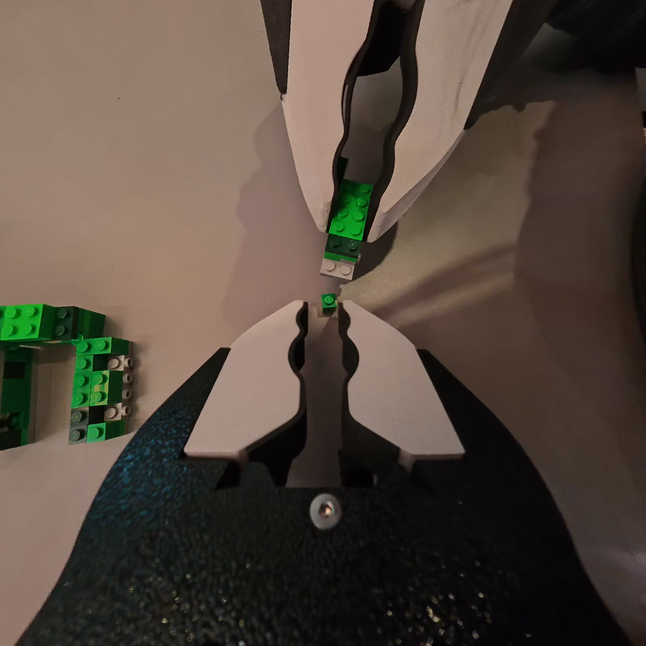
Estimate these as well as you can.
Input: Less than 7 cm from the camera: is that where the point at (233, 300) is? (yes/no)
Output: No.
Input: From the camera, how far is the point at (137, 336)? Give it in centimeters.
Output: I'd say 15 cm.
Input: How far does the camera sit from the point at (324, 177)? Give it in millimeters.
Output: Somewhere near 115 mm.
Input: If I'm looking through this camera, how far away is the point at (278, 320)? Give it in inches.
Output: The depth is 4 in.
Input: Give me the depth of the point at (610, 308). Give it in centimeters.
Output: 17 cm.
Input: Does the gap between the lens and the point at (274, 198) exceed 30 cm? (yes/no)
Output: No.
